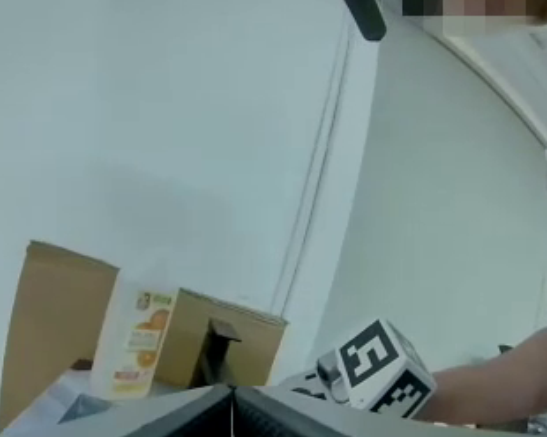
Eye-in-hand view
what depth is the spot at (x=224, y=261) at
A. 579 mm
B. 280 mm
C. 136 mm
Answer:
A.
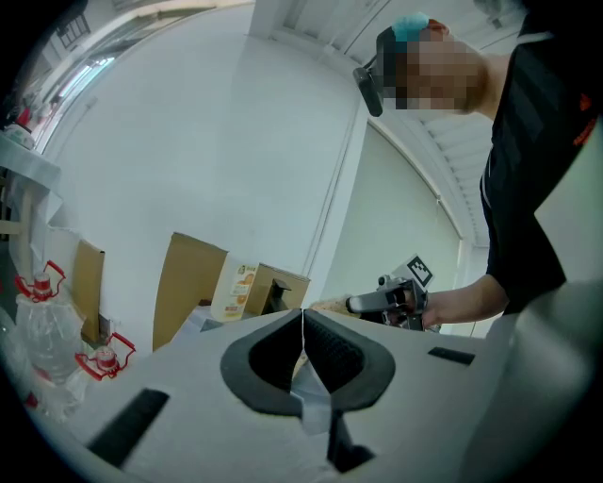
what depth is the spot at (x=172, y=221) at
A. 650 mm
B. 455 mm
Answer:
B.
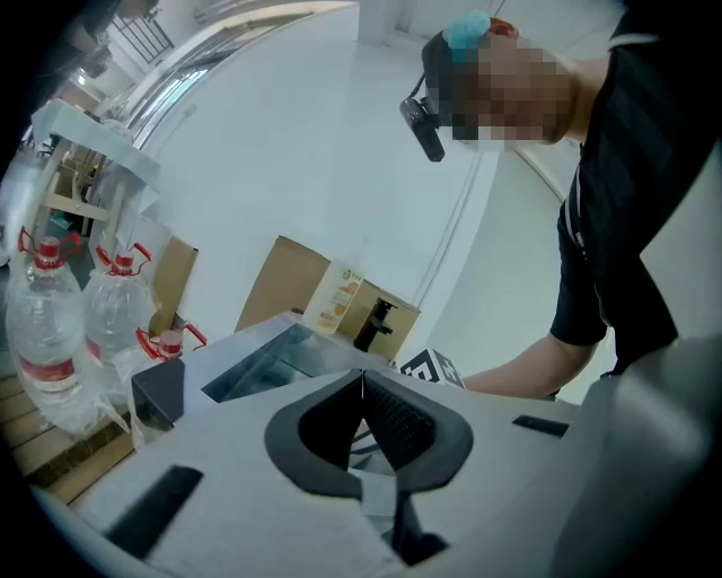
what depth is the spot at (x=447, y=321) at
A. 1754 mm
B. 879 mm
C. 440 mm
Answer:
B.
